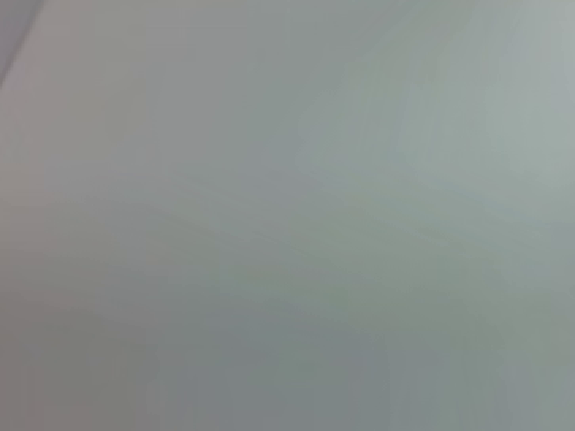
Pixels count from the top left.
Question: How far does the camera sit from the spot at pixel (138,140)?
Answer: Measured from the camera, the spot at pixel (138,140) is 62.7cm away.

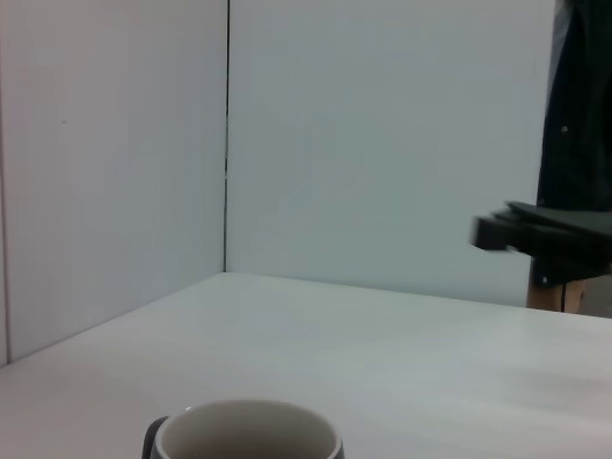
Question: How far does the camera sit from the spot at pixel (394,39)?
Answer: Measured from the camera, the spot at pixel (394,39) is 86.1cm away.

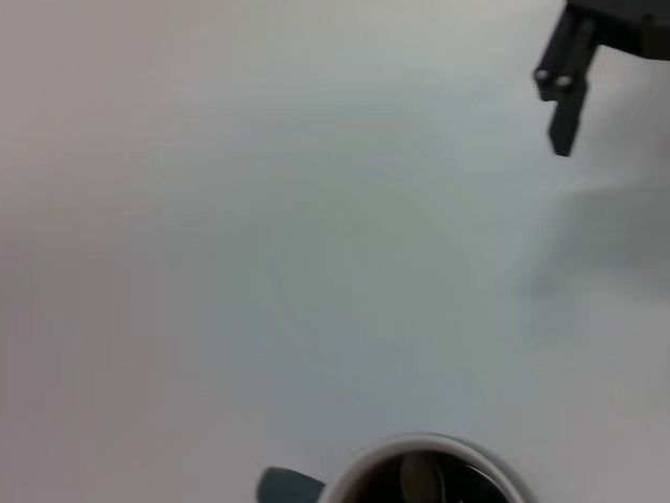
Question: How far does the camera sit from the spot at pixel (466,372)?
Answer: Measured from the camera, the spot at pixel (466,372) is 33.1cm away.

